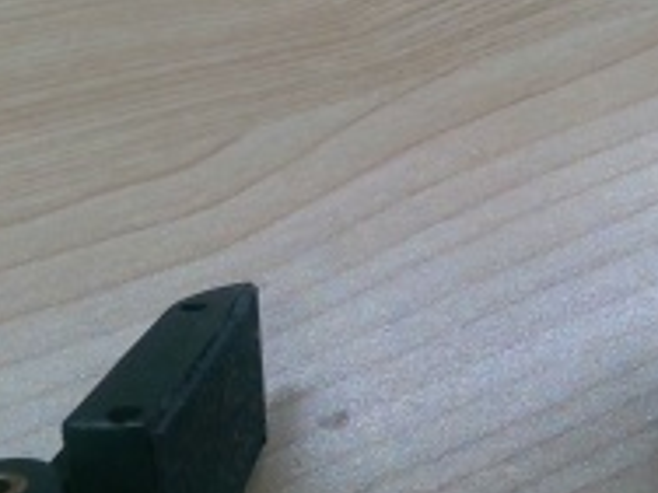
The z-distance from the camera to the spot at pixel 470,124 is 6in.
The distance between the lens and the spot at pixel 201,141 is 6in.
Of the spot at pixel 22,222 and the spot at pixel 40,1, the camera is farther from the spot at pixel 40,1.
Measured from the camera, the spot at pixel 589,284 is 5in away.
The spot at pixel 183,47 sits 6in from the camera.
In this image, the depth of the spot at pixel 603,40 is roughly 6in.
